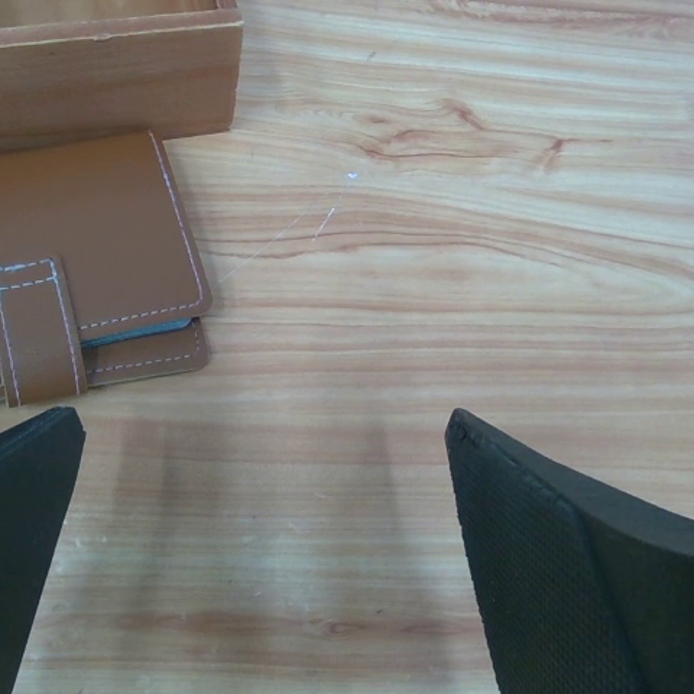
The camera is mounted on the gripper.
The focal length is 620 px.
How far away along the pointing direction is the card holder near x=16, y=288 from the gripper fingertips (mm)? 43mm.
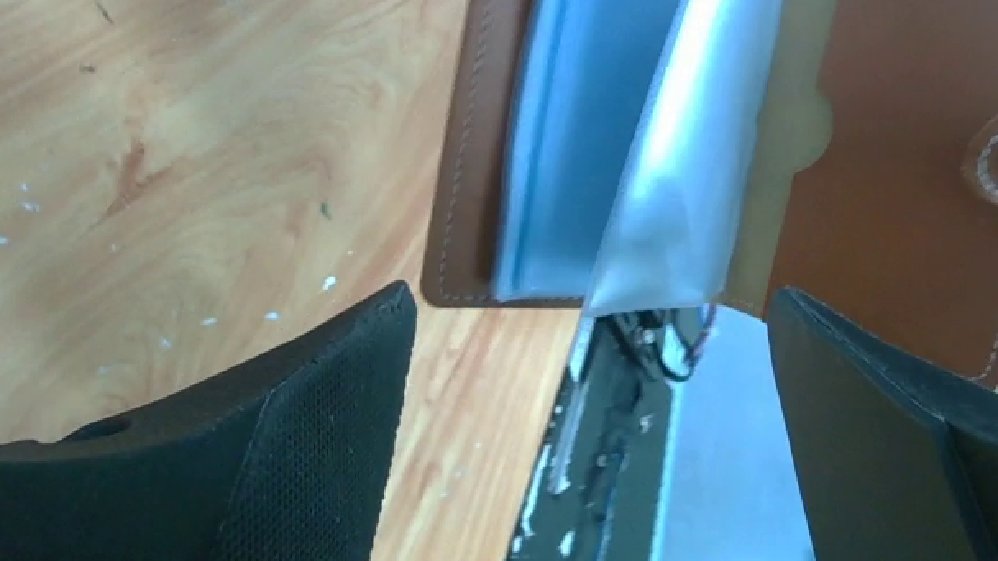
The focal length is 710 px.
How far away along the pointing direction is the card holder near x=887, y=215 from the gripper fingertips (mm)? 27mm.
